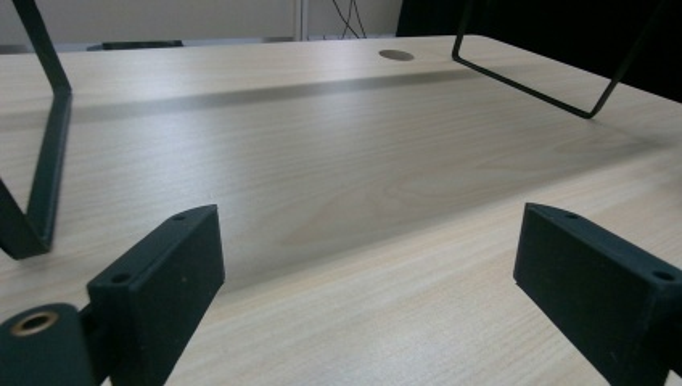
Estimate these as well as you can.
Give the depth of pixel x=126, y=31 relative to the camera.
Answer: 118.3 cm
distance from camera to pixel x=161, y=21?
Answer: 120.7 cm
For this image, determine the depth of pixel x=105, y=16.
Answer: 113.9 cm
